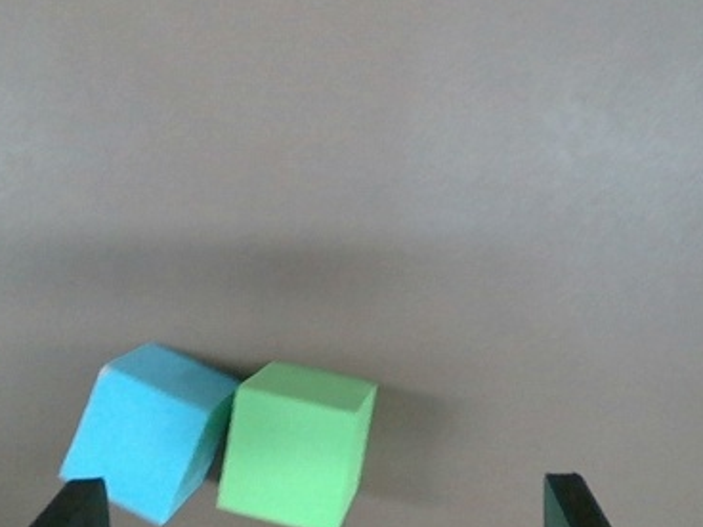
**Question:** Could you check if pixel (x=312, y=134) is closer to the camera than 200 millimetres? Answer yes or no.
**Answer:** No.

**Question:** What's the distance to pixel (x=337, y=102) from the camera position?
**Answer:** Approx. 399 millimetres.

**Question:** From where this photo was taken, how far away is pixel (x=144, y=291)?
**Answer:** Approx. 422 millimetres.

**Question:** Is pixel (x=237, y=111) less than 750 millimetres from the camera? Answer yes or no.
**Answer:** Yes.

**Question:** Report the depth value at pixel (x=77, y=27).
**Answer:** Approx. 415 millimetres.

